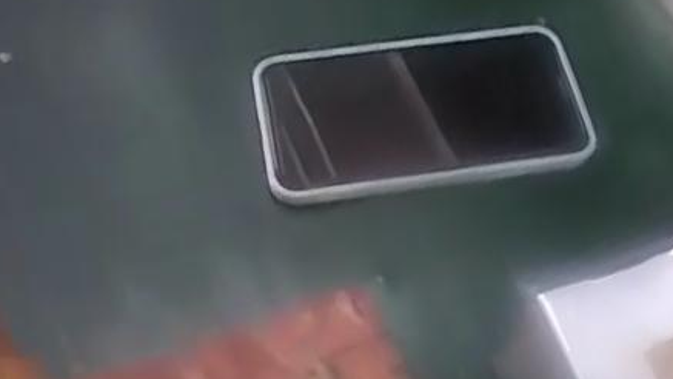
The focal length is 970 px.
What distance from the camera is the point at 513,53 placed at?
0.450 metres

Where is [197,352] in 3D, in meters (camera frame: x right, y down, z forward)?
(-0.048, 0.056, 0.336)

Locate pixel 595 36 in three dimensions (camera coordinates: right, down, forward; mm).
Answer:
(125, -74, 466)

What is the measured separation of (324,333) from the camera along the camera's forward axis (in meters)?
0.351

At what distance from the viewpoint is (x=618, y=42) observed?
1.519 ft

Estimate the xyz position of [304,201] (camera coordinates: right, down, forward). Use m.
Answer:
(-0.014, 0.005, 0.409)

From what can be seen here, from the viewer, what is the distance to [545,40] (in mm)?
448

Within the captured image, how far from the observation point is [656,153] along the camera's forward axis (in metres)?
0.453

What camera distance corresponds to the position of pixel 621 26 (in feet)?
1.517

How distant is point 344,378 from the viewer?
0.347 meters

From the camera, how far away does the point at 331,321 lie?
35.3 centimetres

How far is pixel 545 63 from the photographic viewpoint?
1.486ft
